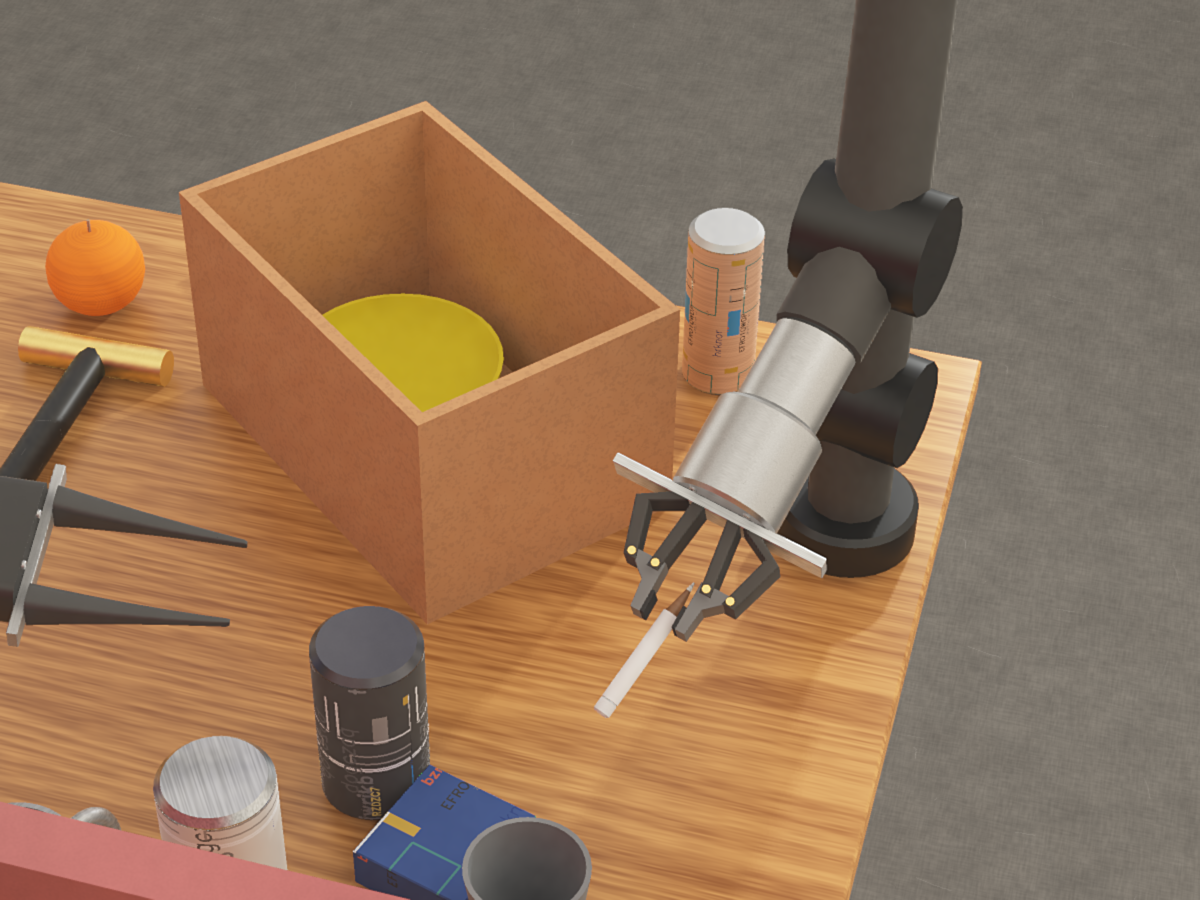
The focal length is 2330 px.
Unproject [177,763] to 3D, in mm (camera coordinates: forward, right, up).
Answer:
(1263, -229, -170)

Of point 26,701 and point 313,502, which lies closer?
point 26,701

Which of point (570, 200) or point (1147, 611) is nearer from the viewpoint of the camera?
point (1147, 611)

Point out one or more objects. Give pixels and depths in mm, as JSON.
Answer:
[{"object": "can", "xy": [221, 800], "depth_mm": 1244}]

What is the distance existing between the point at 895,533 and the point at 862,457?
0.07 meters

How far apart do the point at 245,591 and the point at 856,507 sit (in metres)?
0.41

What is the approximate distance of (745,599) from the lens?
1.28 meters

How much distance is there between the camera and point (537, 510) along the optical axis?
152.1 centimetres

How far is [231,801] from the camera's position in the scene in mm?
1244

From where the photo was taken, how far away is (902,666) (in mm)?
1496

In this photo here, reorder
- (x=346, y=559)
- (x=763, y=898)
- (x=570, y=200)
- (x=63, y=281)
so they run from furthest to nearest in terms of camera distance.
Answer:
(x=570, y=200)
(x=63, y=281)
(x=346, y=559)
(x=763, y=898)

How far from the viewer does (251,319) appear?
1566 mm

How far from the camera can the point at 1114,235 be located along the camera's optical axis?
3469mm

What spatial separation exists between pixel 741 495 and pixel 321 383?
350 mm

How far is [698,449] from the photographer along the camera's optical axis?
1.30 m

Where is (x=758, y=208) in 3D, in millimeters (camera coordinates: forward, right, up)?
(3508, 239, 364)

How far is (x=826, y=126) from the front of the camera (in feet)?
12.07

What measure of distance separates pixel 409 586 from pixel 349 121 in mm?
2254
